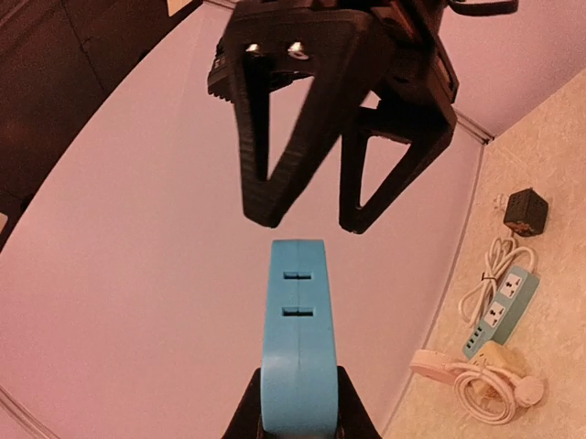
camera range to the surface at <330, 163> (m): 0.721
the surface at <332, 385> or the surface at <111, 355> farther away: surface at <111, 355>
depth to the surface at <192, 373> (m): 0.556
